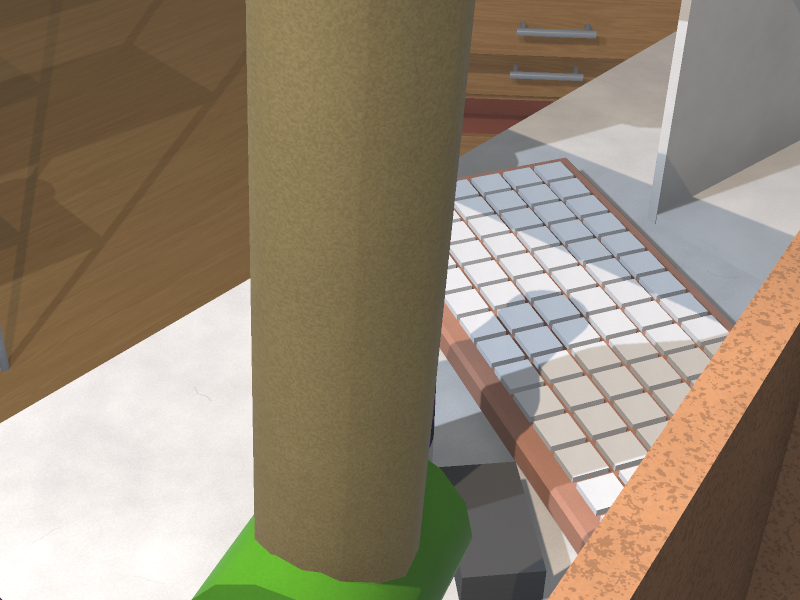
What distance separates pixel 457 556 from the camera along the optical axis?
0.336m

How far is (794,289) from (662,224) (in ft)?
1.417

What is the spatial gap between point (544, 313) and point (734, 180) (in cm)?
18.8

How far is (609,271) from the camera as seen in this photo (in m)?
0.599

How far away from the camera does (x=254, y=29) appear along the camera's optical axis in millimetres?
224

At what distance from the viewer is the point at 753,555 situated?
290 mm

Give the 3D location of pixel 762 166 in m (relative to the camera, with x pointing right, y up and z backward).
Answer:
(0.208, 0.077, -0.707)

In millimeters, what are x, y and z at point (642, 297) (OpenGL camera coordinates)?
(115, 1, -582)

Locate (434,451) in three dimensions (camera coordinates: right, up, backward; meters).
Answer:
(0.015, -0.064, -0.519)

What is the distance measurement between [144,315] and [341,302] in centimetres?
146.6

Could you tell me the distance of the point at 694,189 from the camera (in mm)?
677

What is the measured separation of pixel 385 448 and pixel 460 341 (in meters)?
0.284

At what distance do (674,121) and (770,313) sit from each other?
417 mm

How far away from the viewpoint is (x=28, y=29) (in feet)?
7.950

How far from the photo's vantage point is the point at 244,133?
2.094 meters

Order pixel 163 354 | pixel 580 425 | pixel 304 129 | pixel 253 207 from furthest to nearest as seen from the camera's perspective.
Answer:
pixel 163 354 → pixel 580 425 → pixel 253 207 → pixel 304 129

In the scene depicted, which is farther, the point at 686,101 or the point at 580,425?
the point at 686,101

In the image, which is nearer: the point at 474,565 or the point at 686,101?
the point at 474,565

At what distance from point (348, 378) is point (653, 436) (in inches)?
10.73

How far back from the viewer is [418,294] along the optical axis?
254 mm

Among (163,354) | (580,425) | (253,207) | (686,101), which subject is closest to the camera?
(253,207)

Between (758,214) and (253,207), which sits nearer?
(253,207)

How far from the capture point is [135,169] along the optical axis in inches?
78.36
